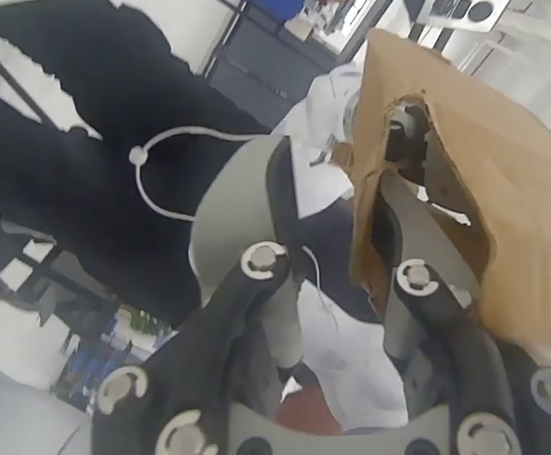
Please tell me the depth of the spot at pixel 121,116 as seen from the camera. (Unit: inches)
Depth: 29 inches.

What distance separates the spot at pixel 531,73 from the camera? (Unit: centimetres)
The camera is 656 centimetres from the spot at pixel 531,73.

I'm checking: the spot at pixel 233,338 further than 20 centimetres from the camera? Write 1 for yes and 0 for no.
0

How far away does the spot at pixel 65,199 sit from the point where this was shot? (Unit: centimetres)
70 centimetres.

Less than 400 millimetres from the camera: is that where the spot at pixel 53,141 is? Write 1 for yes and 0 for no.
0

